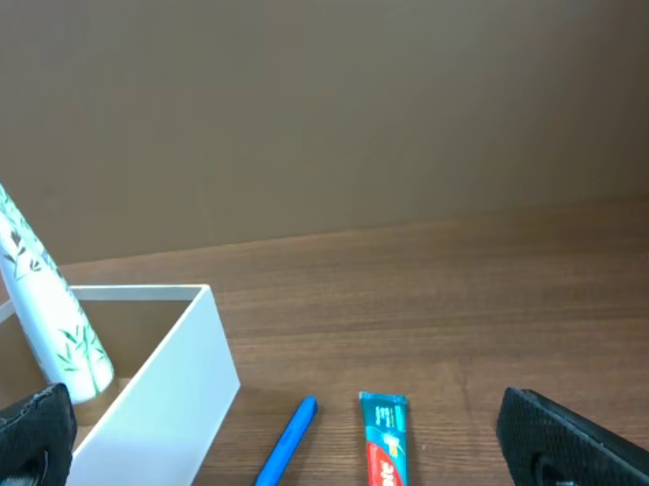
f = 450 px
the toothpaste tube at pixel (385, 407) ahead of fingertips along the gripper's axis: 16.9 cm
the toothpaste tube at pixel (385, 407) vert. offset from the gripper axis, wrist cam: 16.7 cm down
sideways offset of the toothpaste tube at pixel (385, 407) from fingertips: 6.2 cm right
